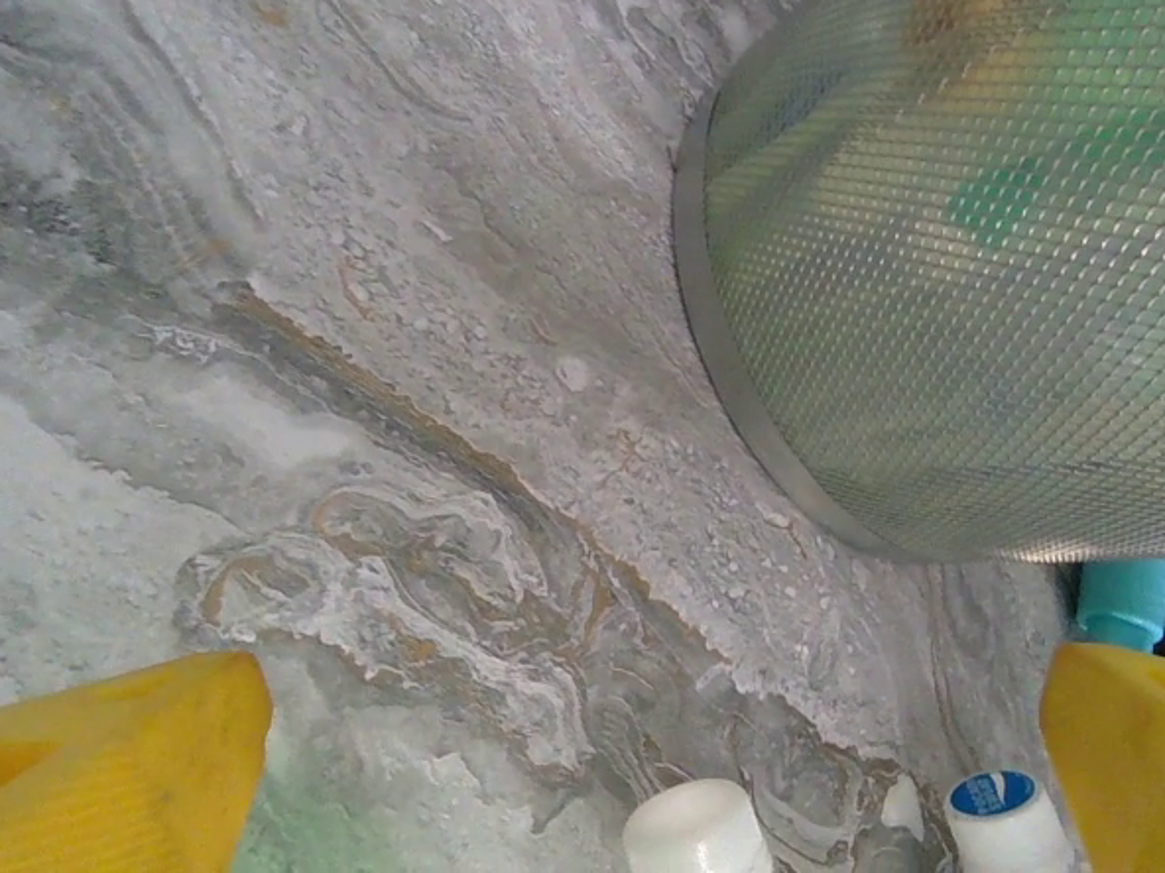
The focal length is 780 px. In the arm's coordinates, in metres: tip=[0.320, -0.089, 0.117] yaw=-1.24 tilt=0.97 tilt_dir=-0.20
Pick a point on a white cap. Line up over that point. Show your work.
White cap: at (693, 832)
Spot straight below the gripper: (380, 684)
Gap right in the image ≈ 0.059 m
Gap up in the image ≈ -0.030 m
Image right, in the arm's axes = (cos(yaw), sin(yaw)) = (cos(-1.24), sin(-1.24)) = (0.325, -0.946)
Image up, in the arm's axes = (-sin(yaw), cos(yaw)) = (0.946, 0.325)
Move = gap right × image right + gap up × image up = 0.059 × (0.325, -0.946) + (-0.030) × (0.946, 0.325) = (-0.009, -0.066) m
New position = tip + move = (0.320, -0.089) + (-0.009, -0.066) = (0.311, -0.155) m
Distance to move = √((-0.009)² + (-0.066)²) = 0.067 m
Lined up before moving (within 0.02 m)? 0.067 ≥ 0.02, so no
